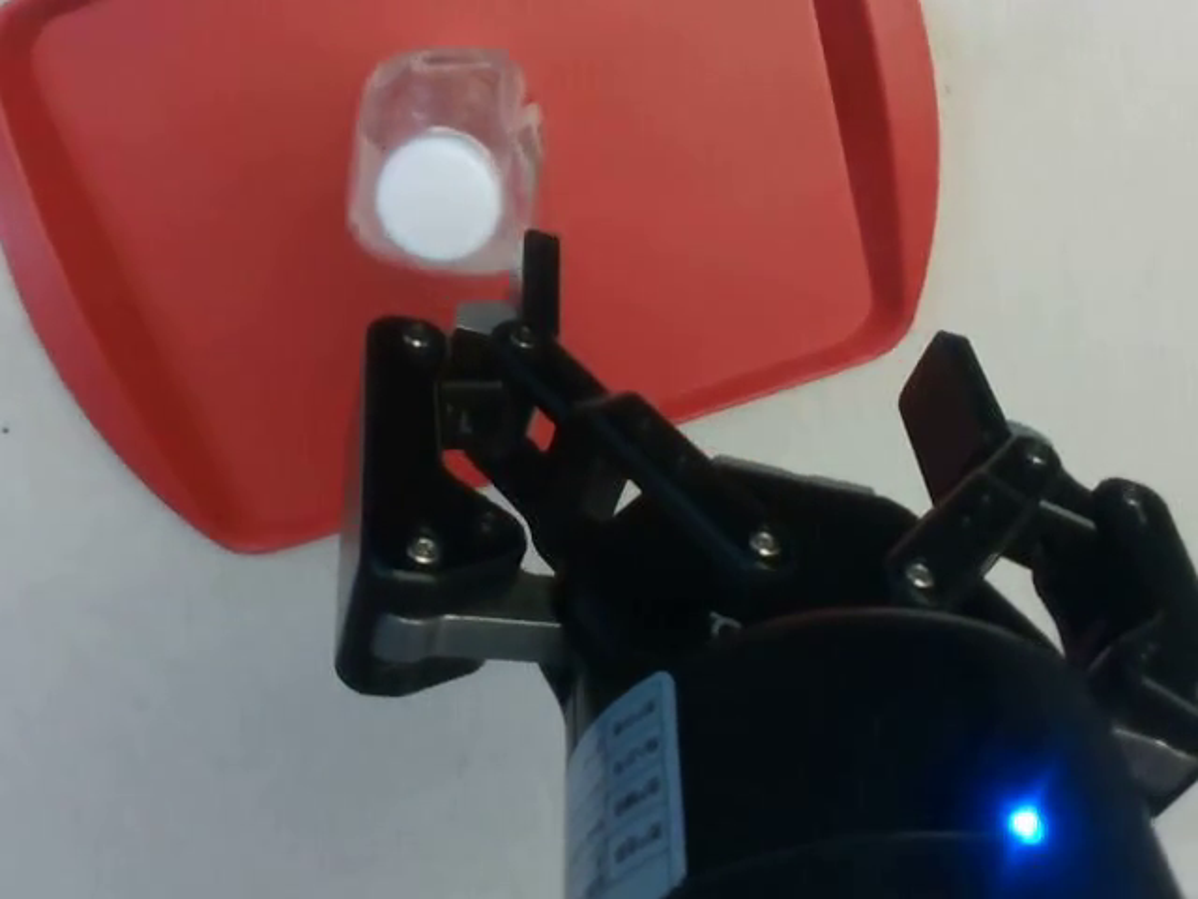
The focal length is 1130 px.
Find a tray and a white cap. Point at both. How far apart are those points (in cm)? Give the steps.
Tray: at (738, 205), depth ≈ 51.7 cm
White cap: at (438, 191), depth ≈ 28.4 cm
Difference in the image plane ≈ 11.4 cm
Depth difference = 51.7 - 28.4 = 23.3 cm
Distance = √(difference in the image plane² + depth difference²) = √(11.4² + 23.3²) = 25.9 cm
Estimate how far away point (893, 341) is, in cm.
53.3
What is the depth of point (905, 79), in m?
0.481
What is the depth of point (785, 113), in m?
0.504
